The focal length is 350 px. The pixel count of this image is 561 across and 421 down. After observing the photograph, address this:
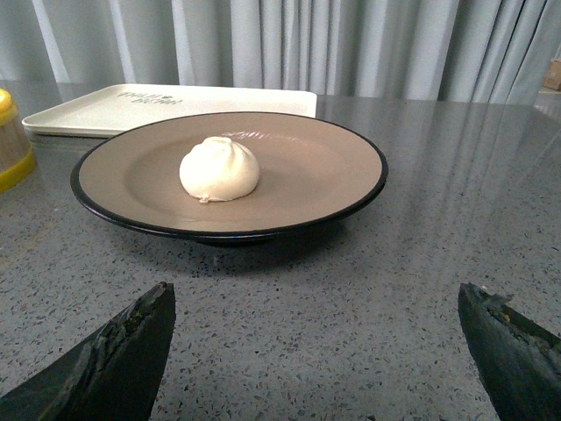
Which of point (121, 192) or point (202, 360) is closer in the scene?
point (202, 360)

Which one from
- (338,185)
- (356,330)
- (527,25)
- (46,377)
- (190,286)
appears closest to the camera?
(46,377)

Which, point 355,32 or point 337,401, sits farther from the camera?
point 355,32

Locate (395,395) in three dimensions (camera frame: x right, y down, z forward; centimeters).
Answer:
(5.0, 7.8, 15.0)

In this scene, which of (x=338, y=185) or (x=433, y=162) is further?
(x=433, y=162)

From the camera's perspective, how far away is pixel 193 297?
0.648ft

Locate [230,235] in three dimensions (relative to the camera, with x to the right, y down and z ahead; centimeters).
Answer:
(-2.5, 1.0, 17.0)

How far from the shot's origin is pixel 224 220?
221mm

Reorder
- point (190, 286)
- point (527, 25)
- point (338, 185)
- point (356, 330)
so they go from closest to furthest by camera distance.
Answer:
1. point (356, 330)
2. point (190, 286)
3. point (338, 185)
4. point (527, 25)

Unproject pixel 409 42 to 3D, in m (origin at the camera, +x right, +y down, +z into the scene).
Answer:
(0.238, -0.319, 0.641)

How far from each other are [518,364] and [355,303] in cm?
12.1

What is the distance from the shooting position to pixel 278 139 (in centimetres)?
32.8

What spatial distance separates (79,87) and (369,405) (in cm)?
80.7

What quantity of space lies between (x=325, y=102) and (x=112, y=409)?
61.4 centimetres

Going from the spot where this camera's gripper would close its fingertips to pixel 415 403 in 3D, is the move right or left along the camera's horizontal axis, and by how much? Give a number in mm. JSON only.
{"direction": "right", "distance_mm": 49}

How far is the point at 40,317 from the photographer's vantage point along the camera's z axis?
0.184 metres

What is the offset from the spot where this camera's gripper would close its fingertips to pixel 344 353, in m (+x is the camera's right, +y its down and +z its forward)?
(0.023, 0.044, 0.067)

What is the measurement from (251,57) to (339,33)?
0.166 m

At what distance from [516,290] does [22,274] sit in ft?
0.989

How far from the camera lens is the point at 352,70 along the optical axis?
0.674 meters

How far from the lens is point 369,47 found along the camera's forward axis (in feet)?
2.082

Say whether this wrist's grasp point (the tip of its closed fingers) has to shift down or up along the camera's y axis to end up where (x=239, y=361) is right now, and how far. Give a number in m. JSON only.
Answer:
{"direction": "down", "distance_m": 0.046}

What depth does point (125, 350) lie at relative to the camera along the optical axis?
0.243ft

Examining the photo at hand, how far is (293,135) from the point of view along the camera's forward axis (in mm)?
326

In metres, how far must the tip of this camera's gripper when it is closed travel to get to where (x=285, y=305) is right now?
0.098

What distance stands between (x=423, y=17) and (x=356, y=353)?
636mm

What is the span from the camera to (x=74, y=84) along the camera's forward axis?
731 millimetres
